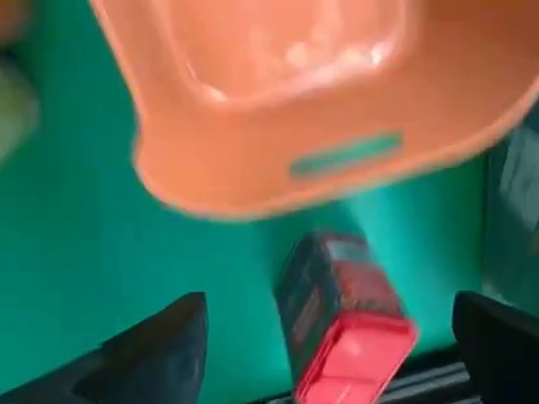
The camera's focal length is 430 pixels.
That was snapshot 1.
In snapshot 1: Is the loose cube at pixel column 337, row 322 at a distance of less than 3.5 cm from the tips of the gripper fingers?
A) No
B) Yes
A) No
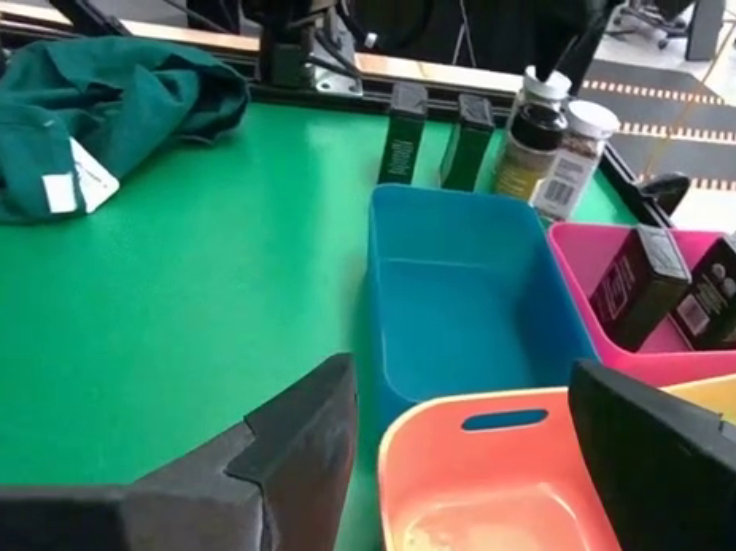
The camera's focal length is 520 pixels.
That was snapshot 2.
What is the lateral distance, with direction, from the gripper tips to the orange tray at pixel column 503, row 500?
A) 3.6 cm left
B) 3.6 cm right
B) 3.6 cm right
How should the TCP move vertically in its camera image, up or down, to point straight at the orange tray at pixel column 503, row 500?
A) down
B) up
A) down
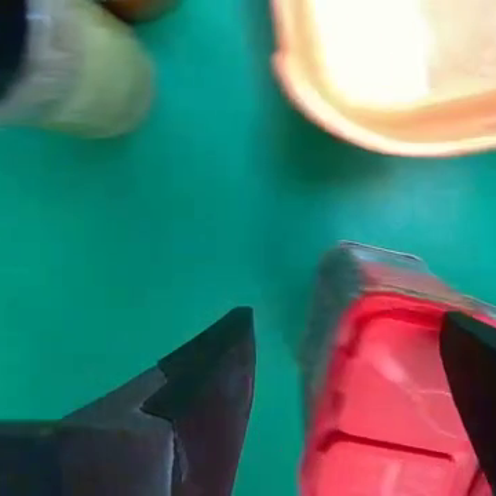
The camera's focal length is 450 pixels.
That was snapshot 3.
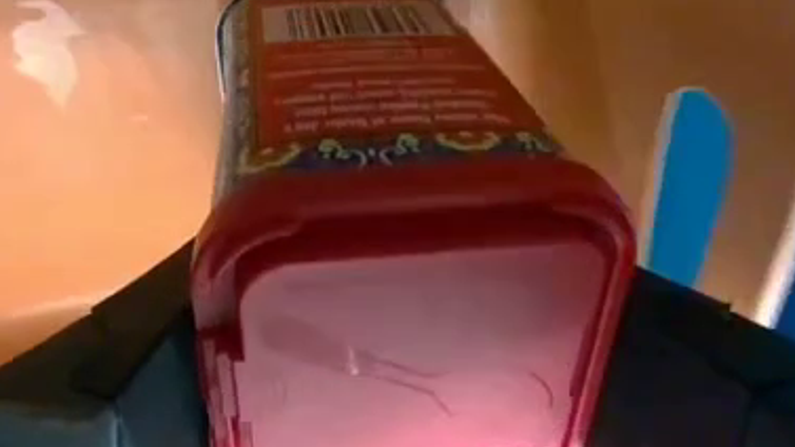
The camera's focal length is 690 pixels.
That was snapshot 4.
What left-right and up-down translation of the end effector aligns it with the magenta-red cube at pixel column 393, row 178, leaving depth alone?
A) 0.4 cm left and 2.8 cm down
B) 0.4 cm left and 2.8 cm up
B) 0.4 cm left and 2.8 cm up
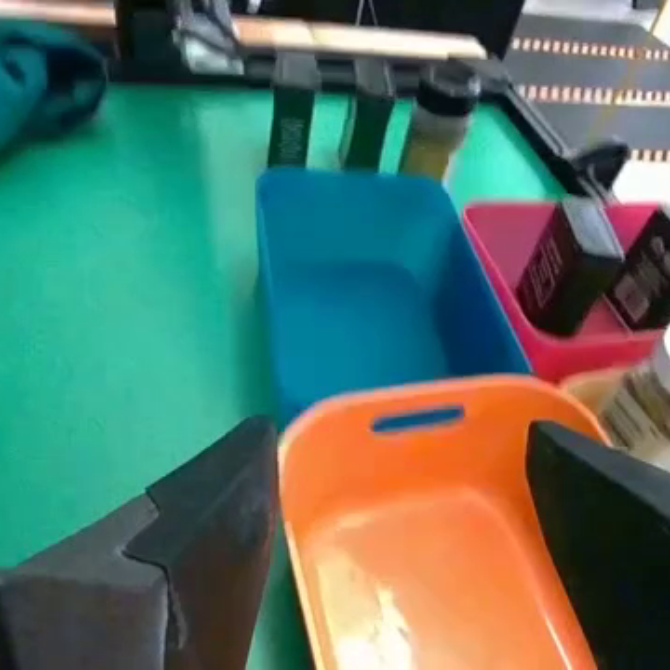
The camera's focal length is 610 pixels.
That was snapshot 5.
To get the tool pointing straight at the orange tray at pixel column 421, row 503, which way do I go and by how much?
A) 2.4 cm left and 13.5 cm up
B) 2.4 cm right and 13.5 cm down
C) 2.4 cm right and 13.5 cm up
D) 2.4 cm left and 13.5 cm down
B) 2.4 cm right and 13.5 cm down
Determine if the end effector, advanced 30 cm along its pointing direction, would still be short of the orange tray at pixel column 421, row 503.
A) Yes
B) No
B) No
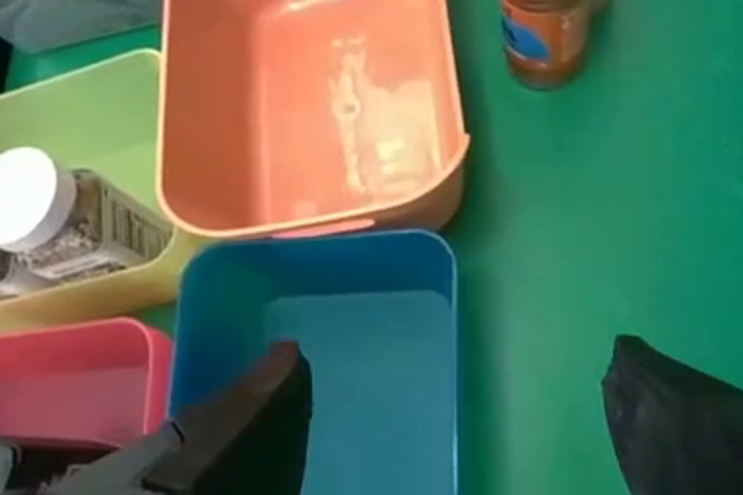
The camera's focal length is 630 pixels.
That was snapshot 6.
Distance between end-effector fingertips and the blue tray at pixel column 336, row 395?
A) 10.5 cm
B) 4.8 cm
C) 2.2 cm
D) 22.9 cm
D) 22.9 cm
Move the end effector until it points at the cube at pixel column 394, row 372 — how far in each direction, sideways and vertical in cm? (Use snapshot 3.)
1.0 cm right and 1.1 cm down
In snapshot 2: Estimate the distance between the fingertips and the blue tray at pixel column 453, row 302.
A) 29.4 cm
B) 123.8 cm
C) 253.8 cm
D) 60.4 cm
A) 29.4 cm
